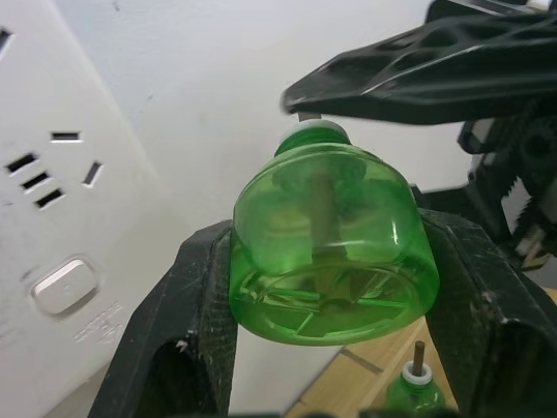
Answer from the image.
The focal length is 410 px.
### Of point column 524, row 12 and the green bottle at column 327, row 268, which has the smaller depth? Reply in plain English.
Comparing point column 524, row 12 with the green bottle at column 327, row 268, the nearer to the camera is the green bottle at column 327, row 268.

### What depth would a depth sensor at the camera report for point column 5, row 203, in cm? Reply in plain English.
The depth of point column 5, row 203 is 11.5cm.

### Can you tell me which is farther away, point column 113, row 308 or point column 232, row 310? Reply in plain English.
Of point column 113, row 308 and point column 232, row 310, the one with the larger depth is point column 113, row 308.

